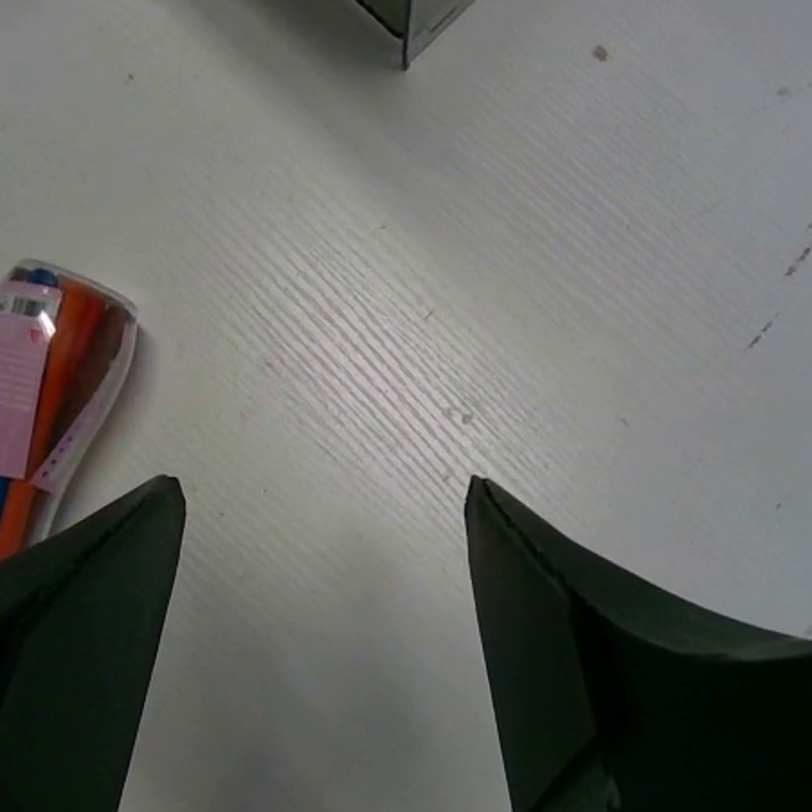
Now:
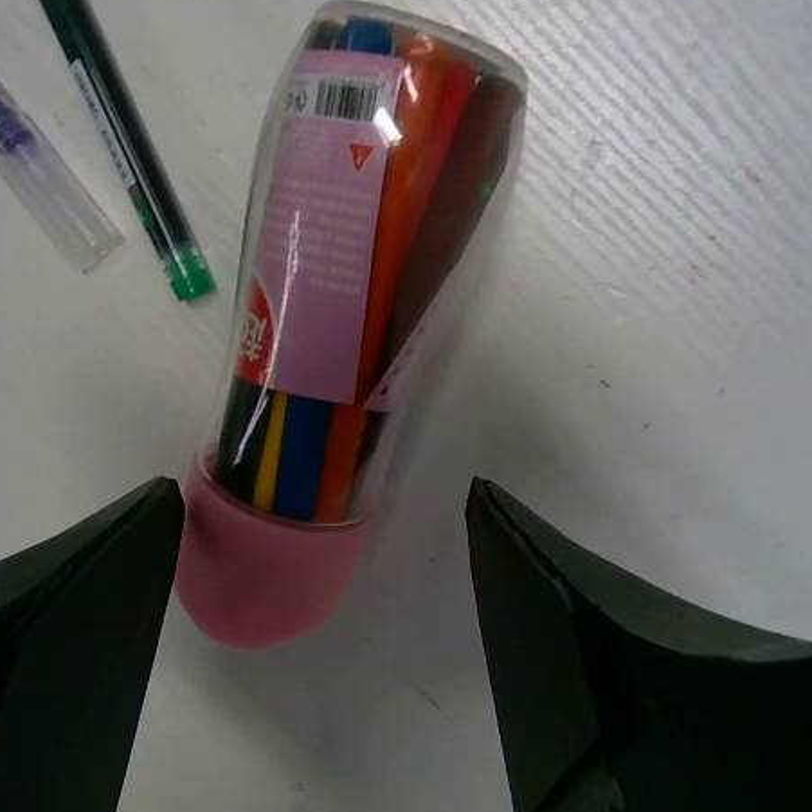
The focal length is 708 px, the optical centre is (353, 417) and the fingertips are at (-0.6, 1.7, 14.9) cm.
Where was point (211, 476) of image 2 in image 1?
out of view
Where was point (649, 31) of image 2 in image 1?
[208, 290]
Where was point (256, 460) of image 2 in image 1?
out of view
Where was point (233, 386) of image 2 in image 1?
out of view
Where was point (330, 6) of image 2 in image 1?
[24, 261]
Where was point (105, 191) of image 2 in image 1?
out of view
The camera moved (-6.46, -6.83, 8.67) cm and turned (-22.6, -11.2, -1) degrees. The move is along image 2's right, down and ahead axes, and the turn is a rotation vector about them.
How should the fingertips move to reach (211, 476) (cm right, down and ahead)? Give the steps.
In image 1: out of view, so can't triangulate
Depth by eye ≈ 14.3 cm
Right of the camera = (x − centre x) × depth ÷ focal length = (211 − 353) × 14.3 ÷ 708 = -2.9 cm
Down from the camera = (y − centre y) × depth ÷ focal length = (476 − 417) × 14.3 ÷ 708 = 1.2 cm
Offset = (right, down, depth) − fingertips = (-2.9, 1.2, 14.3) − (-0.6, 1.7, 14.9) = (-2.3, -0.5, -0.6) cm
Is that point where the fingertips would close? maybe
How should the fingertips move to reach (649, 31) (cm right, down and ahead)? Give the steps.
In image 1: (208, 290)
Lens distortion: small
Corrected for the turn = (208, 290) rotated by (22.6, 11.2, 1) degrees = (343, -34)
Parallax in x = 343 − 649 = -306 px
Pixels from centre = 343 − 353 = -10 px
Depth = (focal length × move right − pixels from centre × move ahead) ÷ parallax = (708 × (-6.46) − (-10) × 8.67) ÷ (-306) = (-4573.68 − (-86.7)) ÷ (-306) = -4486.98 ÷ (-306) = 14.7 cm
Right of the camera ≈ 6.2 cm
Down from the camera ≈ -8.2 cm
Offset = (right, down, depth) − fingertips = (6.2, -8.2, 14.7) − (-0.6, 1.7, 14.9) = (6.8, -9.9, -0.2) cm
Is that point where the fingertips would close? no
